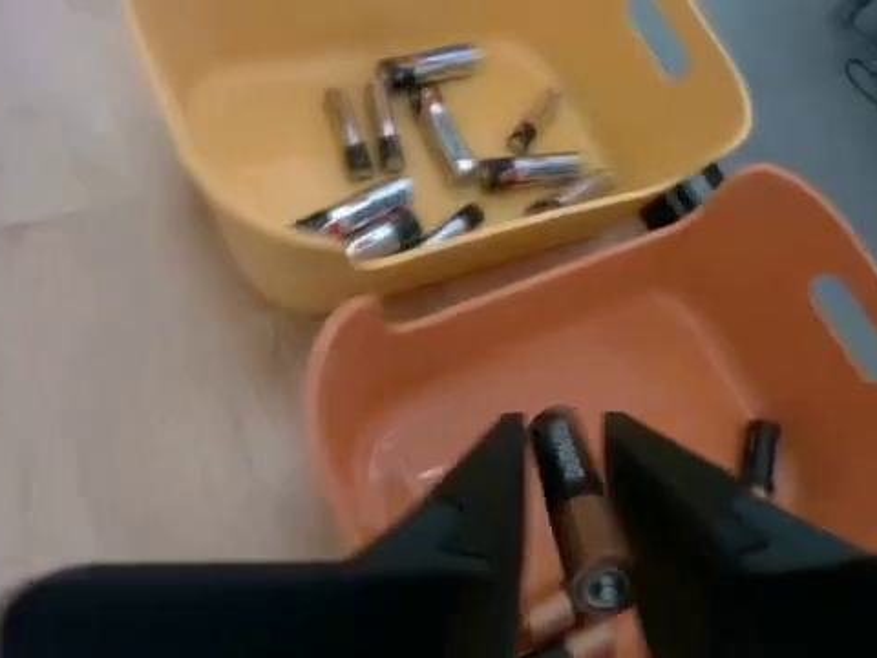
sideways move to the orange bin near 866,403 - right by 0.12 m
sideways move to the yellow bin near 245,90 - left by 0.11 m
approach-axis distance from fingertips to the orange bin near 866,403 - 0.10 m
